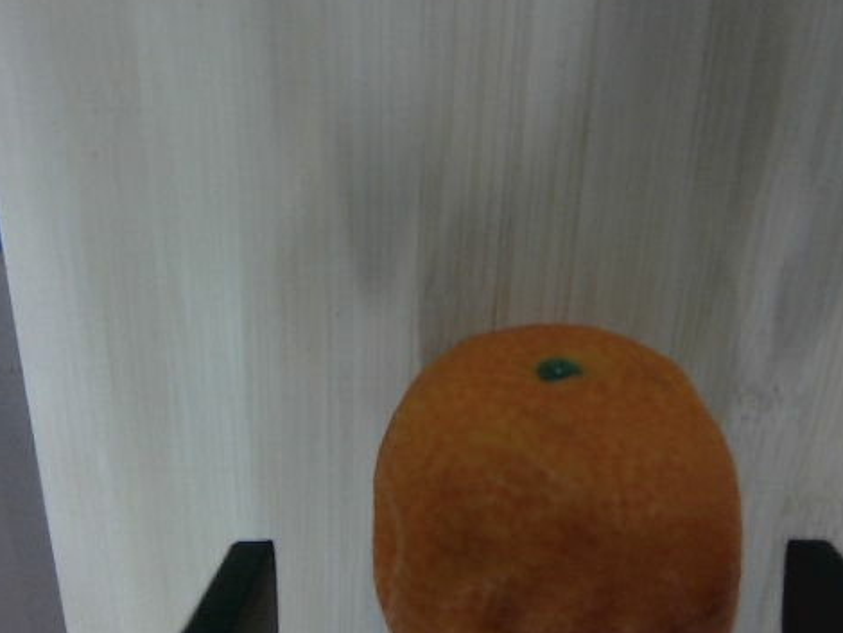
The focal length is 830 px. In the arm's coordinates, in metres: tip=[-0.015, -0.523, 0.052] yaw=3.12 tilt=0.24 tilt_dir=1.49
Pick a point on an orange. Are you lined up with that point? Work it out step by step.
Orange: at (556, 513)
Spot straight below the gripper: (523, 563)
Offset right in the picture ≈ 0.004 m
Offset up in the picture ≈ 0.026 m
Picture right, in the arm's axes = (cos(yaw), sin(yaw)) = (cos(3.12), sin(3.12)) = (-1.000, 0.022)
Picture up, in the arm's axes = (-sin(yaw), cos(yaw)) = (-0.022, -1.000)
Move = offset right × picture right + offset up × picture up = 0.004 × (-1.000, 0.022) + 0.026 × (-0.022, -1.000) = (-0.005, -0.026) m
New position = tip + move = (-0.015, -0.523) + (-0.005, -0.026) = (-0.020, -0.549) m
Distance to move = √((-0.005)² + (-0.026)²) = 0.026 m
Lined up (within 0.02 m)? 0.026 ≥ 0.02, so no
